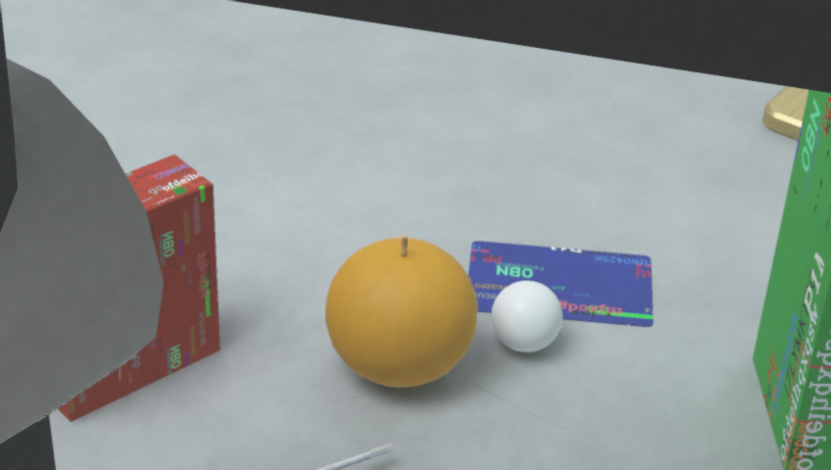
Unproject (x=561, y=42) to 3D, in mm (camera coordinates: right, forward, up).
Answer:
(31, 351, 42)

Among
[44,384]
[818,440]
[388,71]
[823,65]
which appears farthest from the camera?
[388,71]

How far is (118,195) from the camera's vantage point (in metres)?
0.419

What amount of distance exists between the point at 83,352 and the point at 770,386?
0.355 meters

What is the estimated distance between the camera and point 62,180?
0.410m

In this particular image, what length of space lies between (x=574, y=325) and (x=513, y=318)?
0.046 meters

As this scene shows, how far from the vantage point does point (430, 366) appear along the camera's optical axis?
2.192 ft

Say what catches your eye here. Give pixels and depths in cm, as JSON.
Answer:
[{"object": "card", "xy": [570, 278], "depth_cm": 76.0}]

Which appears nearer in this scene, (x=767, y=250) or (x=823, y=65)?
(x=823, y=65)

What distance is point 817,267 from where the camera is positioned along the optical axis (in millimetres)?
619

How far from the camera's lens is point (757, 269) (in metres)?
0.773

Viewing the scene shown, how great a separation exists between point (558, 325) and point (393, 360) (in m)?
0.083

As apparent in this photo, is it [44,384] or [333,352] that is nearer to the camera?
[44,384]

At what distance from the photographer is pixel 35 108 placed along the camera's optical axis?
1.370 feet

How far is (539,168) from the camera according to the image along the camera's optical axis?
83.6cm

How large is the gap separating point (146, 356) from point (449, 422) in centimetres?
13.0

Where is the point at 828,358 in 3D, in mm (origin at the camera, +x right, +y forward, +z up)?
(159, 624, -48)

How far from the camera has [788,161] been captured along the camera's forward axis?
85.2cm
